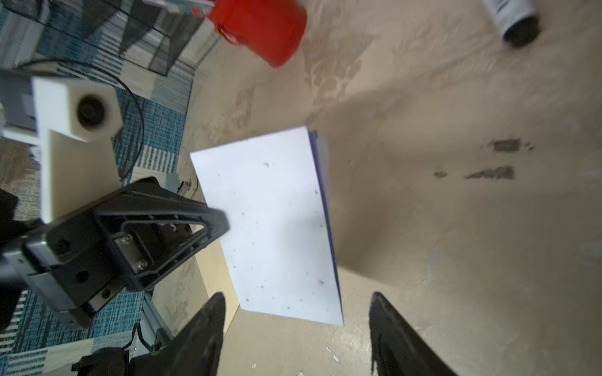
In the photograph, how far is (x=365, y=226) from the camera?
0.640 ft

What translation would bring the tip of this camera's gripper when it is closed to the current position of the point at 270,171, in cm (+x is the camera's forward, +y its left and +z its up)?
(3.3, 1.7, 5.9)

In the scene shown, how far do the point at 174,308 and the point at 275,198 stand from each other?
1.655 ft

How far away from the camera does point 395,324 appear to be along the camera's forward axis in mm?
75

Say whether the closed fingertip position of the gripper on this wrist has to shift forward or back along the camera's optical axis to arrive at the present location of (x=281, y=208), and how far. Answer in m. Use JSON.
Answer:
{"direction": "forward", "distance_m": 0.040}

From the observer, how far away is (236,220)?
0.153m

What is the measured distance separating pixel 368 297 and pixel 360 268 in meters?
0.022

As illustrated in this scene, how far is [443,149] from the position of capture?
0.162m

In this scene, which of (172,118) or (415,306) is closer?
(415,306)

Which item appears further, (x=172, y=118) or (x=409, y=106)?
(x=172, y=118)

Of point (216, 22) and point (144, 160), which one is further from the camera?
point (144, 160)

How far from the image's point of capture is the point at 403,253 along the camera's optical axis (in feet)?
0.554

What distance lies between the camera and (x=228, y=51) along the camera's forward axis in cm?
53.5

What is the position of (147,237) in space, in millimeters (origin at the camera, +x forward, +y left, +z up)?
(164, 116, -37)

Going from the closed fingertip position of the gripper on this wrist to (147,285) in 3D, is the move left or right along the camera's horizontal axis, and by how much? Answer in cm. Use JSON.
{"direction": "left", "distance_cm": 11.8}

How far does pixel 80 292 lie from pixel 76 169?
2.97 inches

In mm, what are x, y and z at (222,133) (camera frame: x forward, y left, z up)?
(469, 167, 108)

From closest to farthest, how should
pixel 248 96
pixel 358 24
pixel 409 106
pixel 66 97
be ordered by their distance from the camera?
pixel 66 97
pixel 409 106
pixel 358 24
pixel 248 96

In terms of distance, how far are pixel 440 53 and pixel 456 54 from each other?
1.3cm

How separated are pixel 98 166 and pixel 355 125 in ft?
0.736

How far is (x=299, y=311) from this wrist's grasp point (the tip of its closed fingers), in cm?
7.1

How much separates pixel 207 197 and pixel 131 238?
0.204ft

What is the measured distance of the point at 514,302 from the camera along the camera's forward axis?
12.3 cm

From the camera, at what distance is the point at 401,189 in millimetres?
179

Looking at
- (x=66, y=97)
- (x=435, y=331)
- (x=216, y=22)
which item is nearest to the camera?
(x=66, y=97)

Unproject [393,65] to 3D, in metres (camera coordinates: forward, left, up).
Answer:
(0.204, -0.093, 0.109)

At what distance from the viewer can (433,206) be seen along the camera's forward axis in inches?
6.31
